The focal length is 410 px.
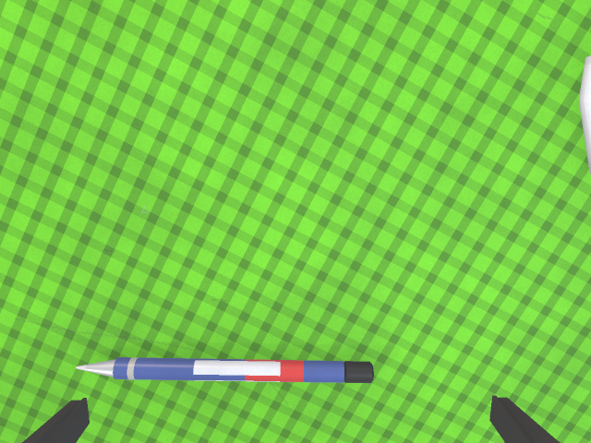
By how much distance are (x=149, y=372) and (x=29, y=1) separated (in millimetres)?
160

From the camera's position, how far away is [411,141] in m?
0.17

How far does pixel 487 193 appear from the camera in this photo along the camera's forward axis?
17.9 cm

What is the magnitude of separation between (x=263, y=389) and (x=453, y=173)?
0.430 ft

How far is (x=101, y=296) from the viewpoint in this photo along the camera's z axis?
18.4 cm

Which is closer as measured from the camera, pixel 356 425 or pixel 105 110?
pixel 105 110

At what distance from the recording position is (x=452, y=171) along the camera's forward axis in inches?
6.96

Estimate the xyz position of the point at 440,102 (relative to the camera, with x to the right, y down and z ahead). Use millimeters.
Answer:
(61, -50, 172)

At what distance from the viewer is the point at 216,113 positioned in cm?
17.0

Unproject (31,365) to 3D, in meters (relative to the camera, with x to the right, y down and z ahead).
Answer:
(-0.122, 0.066, 0.189)

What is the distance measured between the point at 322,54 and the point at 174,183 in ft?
0.27

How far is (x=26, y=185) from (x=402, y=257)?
0.17 metres

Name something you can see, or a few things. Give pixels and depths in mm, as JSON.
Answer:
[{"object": "pen", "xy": [234, 370], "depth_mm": 182}]

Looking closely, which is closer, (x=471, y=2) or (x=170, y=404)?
(x=471, y=2)

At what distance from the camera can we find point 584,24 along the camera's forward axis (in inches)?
6.58

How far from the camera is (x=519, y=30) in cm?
16.7

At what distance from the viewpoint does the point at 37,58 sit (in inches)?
6.51
